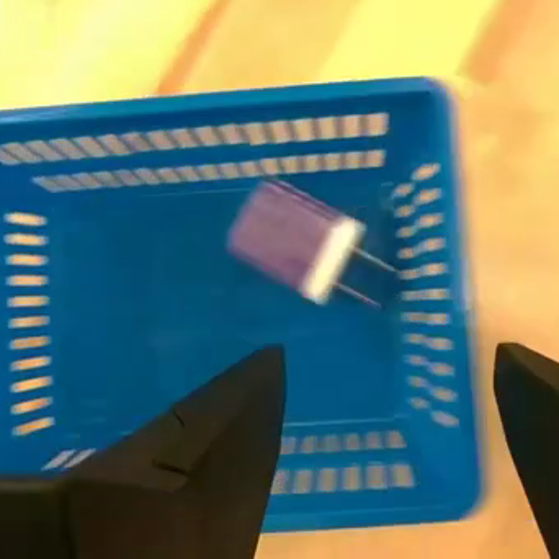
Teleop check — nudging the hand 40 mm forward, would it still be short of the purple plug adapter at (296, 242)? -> yes
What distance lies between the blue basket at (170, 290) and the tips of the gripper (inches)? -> 4.3 in
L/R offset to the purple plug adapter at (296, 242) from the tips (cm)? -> 2.6 cm to the left
